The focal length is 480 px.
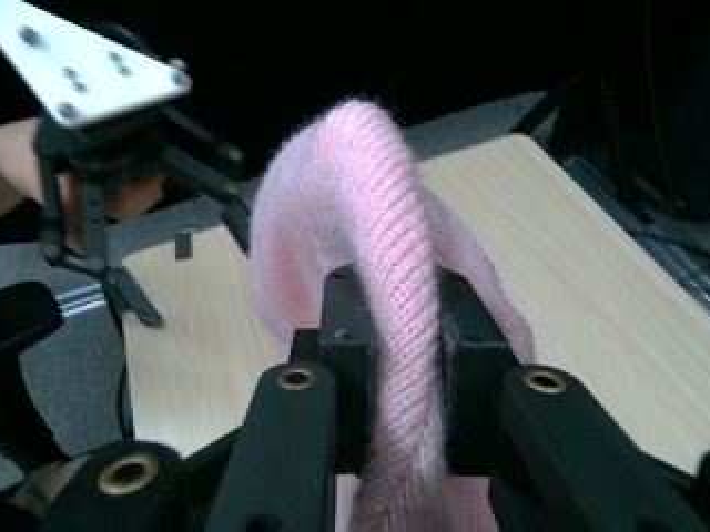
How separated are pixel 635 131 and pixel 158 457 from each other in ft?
5.57

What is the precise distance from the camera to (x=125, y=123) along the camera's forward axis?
0.25 metres

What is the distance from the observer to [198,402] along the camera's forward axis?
1.594 feet

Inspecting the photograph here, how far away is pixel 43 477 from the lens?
21.81 inches

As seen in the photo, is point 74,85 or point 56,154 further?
point 56,154

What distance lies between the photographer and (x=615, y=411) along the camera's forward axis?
1.525 feet

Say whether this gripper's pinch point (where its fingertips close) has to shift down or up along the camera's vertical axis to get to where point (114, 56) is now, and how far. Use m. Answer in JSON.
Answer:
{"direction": "up", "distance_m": 0.106}

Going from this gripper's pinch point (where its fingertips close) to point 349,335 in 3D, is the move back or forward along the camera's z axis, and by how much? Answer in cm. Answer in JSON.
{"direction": "back", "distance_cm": 3.3}

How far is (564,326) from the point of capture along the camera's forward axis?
0.52 m

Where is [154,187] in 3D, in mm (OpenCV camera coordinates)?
(-124, -49, 294)

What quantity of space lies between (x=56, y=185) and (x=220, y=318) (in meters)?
0.31

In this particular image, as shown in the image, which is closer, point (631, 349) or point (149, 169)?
point (149, 169)

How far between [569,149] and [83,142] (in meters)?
1.64

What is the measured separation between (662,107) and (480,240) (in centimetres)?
110.5

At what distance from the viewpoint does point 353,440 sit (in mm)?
81

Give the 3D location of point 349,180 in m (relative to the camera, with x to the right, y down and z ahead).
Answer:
(-0.001, -0.016, 0.093)

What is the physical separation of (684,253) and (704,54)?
537 mm

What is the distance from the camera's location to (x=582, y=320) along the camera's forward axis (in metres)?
0.53

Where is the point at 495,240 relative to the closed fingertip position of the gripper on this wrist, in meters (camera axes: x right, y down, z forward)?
(0.166, -0.038, 0.482)

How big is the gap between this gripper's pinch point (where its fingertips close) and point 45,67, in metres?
0.20

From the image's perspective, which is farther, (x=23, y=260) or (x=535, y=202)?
(x=23, y=260)

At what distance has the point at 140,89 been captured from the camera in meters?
0.23

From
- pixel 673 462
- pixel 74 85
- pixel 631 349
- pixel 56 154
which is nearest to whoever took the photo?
pixel 74 85

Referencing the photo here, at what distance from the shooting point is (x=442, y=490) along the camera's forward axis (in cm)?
8.0

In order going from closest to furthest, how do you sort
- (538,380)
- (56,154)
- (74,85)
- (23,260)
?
1. (538,380)
2. (74,85)
3. (56,154)
4. (23,260)

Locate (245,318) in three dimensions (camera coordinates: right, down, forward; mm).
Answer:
(-124, 59, 543)

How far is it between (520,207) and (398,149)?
57.4 centimetres
